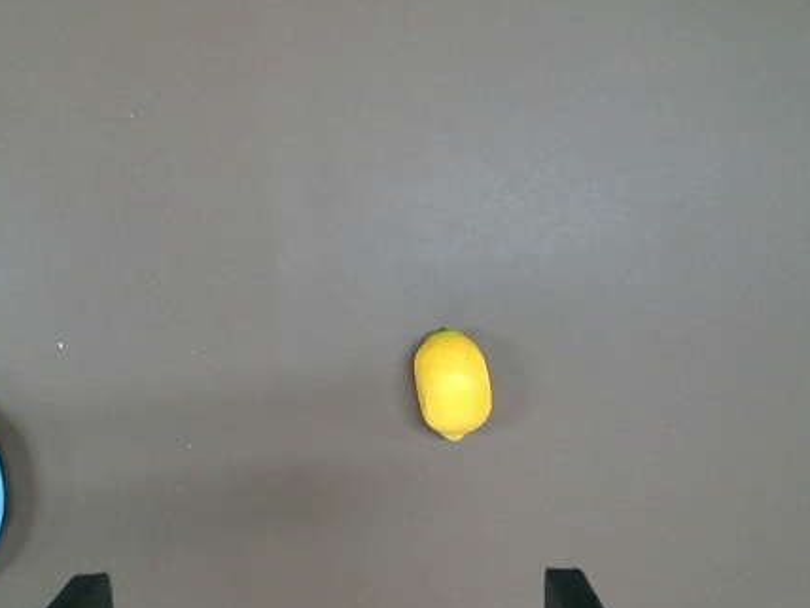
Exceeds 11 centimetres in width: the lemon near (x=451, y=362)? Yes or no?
No.

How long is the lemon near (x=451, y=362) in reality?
It's 0.086 metres long.

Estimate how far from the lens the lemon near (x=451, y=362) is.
Somewhere near 0.590 metres.

